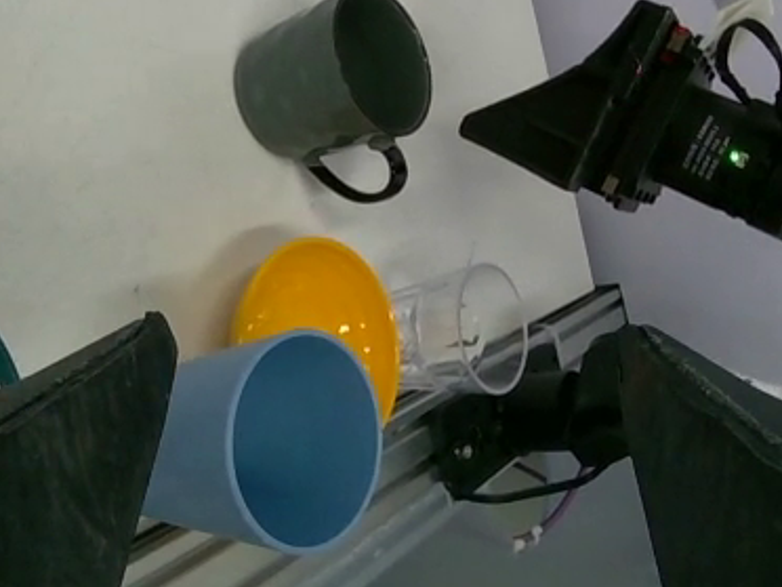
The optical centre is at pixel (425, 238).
**Question:** State the position of the dark green-grey mug relative to the fingertips of the gripper as x, y, z values in mm, with the camera axes being x right, y down, z forward.
**Answer:** (-42, -105, 294)

**Question:** Output the position of the cup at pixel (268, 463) minus the position of the fingertips, along camera axes x right, y down, z forward, in mm.
**Answer:** (-64, 82, 214)

